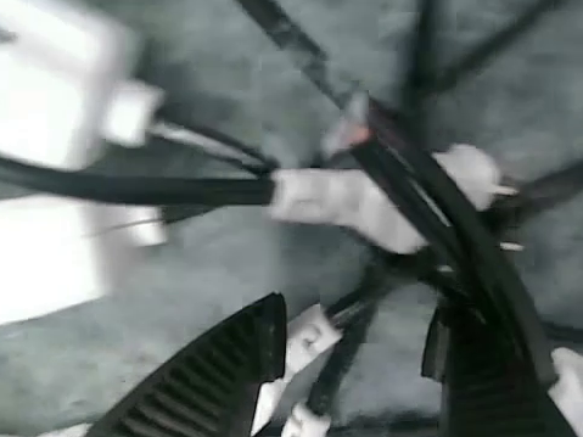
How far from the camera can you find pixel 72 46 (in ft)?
0.321

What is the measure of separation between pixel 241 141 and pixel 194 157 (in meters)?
0.011

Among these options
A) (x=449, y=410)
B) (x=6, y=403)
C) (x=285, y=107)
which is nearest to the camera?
(x=449, y=410)

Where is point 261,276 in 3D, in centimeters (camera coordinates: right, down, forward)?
(-0.7, 1.3, 12.4)

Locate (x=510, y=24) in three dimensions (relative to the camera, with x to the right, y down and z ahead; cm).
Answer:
(4.2, -3.7, 10.3)

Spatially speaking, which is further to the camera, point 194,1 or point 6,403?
point 6,403

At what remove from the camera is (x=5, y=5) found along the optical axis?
95 millimetres

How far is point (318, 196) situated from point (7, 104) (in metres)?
0.056

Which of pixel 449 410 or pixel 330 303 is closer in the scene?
pixel 449 410

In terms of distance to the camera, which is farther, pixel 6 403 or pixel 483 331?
pixel 6 403

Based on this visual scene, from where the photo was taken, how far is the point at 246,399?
10.1cm

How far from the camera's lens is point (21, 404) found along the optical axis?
142 mm

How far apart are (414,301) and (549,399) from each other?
3.7 cm

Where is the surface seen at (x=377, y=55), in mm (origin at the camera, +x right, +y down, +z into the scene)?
(17, -32, 107)

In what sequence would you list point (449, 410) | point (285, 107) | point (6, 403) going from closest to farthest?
point (449, 410), point (285, 107), point (6, 403)

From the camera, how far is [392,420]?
0.131 metres

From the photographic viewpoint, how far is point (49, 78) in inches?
3.90

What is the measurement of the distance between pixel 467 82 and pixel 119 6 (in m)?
0.070

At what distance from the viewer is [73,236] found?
4.19 inches

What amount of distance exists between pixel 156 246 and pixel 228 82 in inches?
1.56

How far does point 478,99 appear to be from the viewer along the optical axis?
0.107 m

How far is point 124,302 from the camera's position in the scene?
13.0 centimetres

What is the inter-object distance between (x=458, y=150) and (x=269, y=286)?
0.167ft
